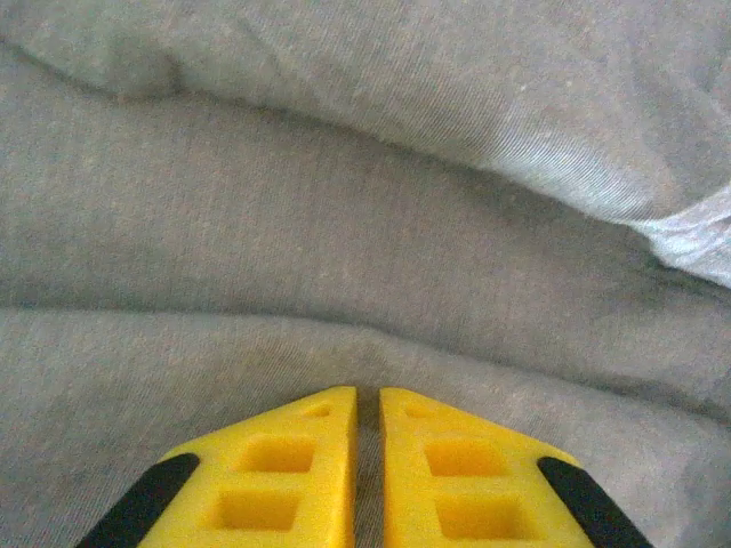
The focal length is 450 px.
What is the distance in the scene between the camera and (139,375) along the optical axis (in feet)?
0.255

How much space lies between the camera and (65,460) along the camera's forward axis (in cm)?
7.6

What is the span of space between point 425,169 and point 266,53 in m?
0.037

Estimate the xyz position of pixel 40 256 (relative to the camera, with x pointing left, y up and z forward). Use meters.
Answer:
(0.052, 0.003, 0.071)

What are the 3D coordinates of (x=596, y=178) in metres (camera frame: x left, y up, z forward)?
(-0.044, 0.018, 0.084)

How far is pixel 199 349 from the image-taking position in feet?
0.263

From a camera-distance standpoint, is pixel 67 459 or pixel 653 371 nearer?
pixel 67 459

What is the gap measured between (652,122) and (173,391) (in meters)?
0.112

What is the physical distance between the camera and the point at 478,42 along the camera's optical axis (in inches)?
3.28

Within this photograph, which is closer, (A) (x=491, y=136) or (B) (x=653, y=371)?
(A) (x=491, y=136)

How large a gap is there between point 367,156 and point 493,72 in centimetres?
2.8

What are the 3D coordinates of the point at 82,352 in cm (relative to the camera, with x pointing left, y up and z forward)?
(4.8, -1.4, 7.6)

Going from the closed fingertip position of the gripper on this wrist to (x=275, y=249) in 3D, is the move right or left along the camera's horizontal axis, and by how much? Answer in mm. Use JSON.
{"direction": "left", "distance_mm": 18}

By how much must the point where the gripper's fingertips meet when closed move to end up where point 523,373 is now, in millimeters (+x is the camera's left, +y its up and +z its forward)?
(-36, 6, 7)

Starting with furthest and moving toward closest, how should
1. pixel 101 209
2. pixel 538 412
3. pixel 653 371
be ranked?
pixel 653 371 > pixel 538 412 > pixel 101 209

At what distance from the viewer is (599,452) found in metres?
0.104

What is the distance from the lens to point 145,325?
80 mm

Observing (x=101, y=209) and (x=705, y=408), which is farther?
(x=705, y=408)

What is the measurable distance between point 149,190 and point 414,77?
5.1 centimetres

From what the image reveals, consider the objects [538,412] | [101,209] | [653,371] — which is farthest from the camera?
[653,371]

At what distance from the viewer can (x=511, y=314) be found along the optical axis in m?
0.107

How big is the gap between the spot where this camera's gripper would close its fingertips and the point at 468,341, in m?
0.028

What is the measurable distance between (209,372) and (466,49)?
7.6cm

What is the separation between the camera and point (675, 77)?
0.333 feet

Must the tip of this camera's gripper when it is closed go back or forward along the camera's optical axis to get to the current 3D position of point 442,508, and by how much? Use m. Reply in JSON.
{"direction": "back", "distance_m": 0.039}

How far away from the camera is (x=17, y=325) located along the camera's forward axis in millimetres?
75
